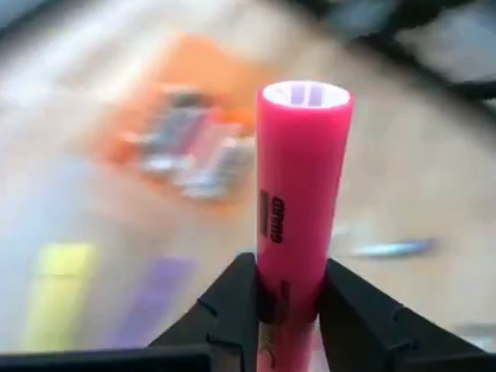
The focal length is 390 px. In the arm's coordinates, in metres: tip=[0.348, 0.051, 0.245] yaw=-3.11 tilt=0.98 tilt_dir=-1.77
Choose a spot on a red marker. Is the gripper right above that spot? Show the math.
Red marker: pixel (303, 107)
Spot straight below the gripper: (293, 274)
Error right in the image ≈ -0.019 m, after correcting for the viewing angle (in raw pixels, the point is right of the landing spot)
Error up in the image ≈ 0.009 m
Image right, in the arm's axes = (cos(yaw), sin(yaw)) = (cos(-3.11), sin(-3.11)) = (-1.000, -0.032)
Image up, in the arm's axes = (-sin(yaw), cos(yaw)) = (0.032, -1.000)
Move = error right · image right + error up · image up = -0.019 · (-1.000, -0.032) + 0.009 · (0.032, -1.000) = (0.019, -0.008) m
Goal = tip + move = (0.348, 0.051) + (0.019, -0.008) = (0.367, 0.043) m
Distance to move = √(0.019² + (-0.008)²) = 0.021 m
Lined up (within 0.02 m)? 0.021 ≥ 0.02, so no
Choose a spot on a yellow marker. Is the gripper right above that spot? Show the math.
Yellow marker: pixel (68, 258)
Spot straight below the gripper: (293, 274)
Error right in the image ≈ -0.100 m
Error up in the image ≈ 0.096 m
Image right, in the arm's axes = (cos(yaw), sin(yaw)) = (cos(-3.11), sin(-3.11)) = (-1.000, -0.032)
Image up, in the arm's axes = (-sin(yaw), cos(yaw)) = (0.032, -1.000)
Move = error right · image right + error up · image up = -0.100 · (-1.000, -0.032) + 0.096 · (0.032, -1.000) = (0.103, -0.093) m
Goal = tip + move = (0.348, 0.051) + (0.103, -0.093) = (0.451, -0.042) m
Distance to move = √(0.103² + (-0.093)²) = 0.139 m
Lined up (within 0.02 m)? 0.139 ≥ 0.02, so no
